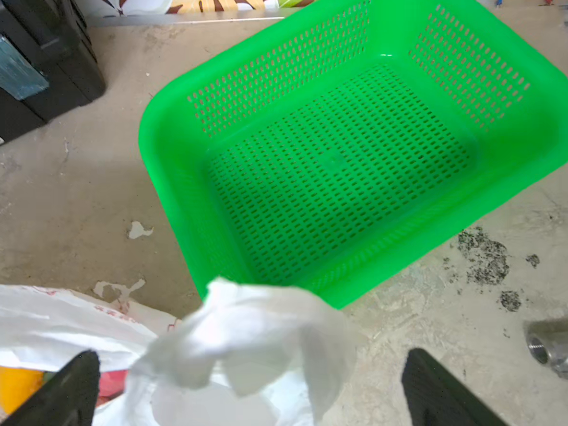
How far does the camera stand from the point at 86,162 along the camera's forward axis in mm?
412

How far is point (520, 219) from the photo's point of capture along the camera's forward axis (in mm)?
379

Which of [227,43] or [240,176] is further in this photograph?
[227,43]

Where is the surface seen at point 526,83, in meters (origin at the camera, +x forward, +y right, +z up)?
(0.333, 0.233, 0.119)

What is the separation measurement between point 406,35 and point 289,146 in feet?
0.64

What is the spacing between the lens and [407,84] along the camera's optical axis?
429mm

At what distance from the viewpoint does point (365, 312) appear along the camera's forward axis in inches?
13.89

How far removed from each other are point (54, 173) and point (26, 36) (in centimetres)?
16.5

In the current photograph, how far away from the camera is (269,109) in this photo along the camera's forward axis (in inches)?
16.22

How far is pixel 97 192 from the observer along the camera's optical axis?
399 mm

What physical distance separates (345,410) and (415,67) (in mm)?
379

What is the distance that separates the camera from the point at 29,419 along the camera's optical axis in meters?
0.07

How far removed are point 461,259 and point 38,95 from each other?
1.775ft

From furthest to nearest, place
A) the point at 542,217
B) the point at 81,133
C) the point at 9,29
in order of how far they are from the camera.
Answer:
the point at 81,133 → the point at 542,217 → the point at 9,29

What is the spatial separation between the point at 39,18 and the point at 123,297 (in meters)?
0.30

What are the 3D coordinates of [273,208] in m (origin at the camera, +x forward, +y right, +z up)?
(0.383, -0.015, 0.006)

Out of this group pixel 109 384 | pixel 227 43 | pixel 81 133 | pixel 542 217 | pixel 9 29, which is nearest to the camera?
pixel 109 384

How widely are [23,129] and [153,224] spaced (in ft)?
0.81

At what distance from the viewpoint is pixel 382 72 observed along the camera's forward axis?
43.8 cm

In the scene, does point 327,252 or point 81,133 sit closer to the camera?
point 327,252

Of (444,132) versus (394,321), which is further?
(444,132)

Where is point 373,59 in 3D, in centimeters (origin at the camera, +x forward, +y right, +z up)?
(43.8, 11.8, 19.5)

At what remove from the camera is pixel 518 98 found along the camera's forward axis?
1.131ft
